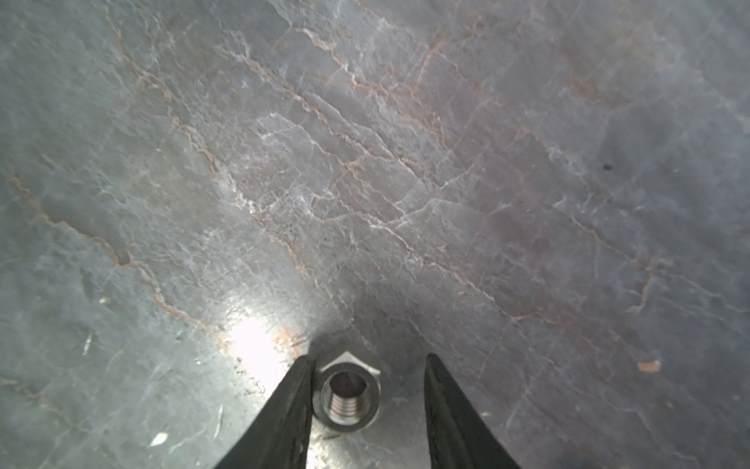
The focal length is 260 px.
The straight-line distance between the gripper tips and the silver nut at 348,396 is 1.3 cm.
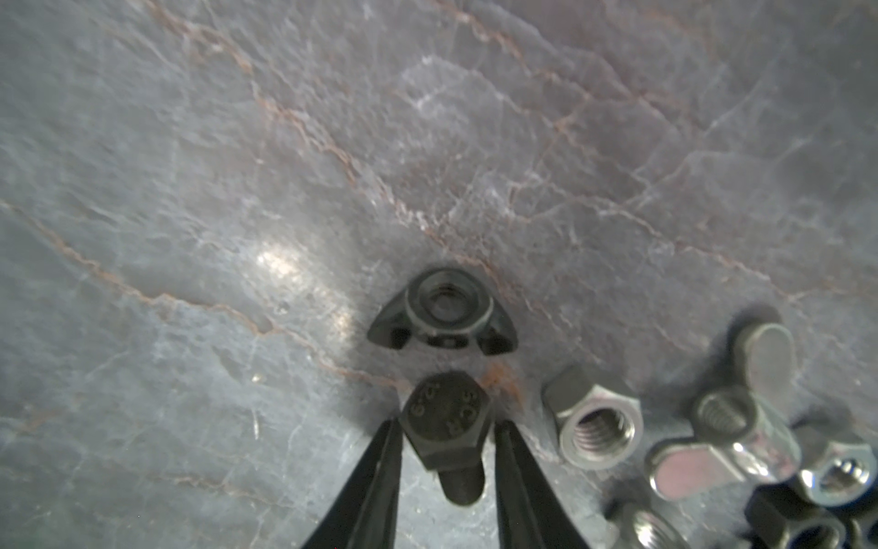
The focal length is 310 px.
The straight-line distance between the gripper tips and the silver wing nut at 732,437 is 8.0 cm.
